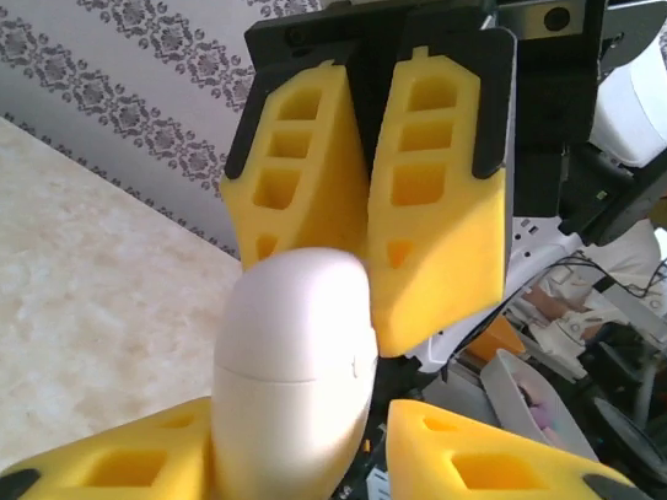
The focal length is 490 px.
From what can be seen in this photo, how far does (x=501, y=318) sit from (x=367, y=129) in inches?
39.31

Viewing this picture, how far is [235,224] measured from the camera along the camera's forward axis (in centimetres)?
10.7

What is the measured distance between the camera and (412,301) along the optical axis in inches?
3.59

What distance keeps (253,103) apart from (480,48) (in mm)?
55

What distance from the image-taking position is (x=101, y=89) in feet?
2.246

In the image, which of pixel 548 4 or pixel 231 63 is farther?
pixel 231 63

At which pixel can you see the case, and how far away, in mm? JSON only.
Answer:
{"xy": [290, 390], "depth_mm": 70}

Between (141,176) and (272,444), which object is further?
(141,176)

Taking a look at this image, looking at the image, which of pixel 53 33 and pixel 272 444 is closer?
pixel 272 444

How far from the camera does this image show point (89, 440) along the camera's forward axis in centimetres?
7.1

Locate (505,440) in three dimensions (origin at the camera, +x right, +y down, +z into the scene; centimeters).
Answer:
(2.6, 2.9, 7.6)

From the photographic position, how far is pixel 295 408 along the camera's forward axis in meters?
0.070

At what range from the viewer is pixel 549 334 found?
1.328 m

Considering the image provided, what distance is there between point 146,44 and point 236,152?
65.3cm

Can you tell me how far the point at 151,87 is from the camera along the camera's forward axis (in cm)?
68.9

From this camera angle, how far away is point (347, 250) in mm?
117

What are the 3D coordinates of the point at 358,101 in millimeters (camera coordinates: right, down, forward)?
(6, -37, 122)

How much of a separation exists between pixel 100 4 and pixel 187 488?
0.742 meters
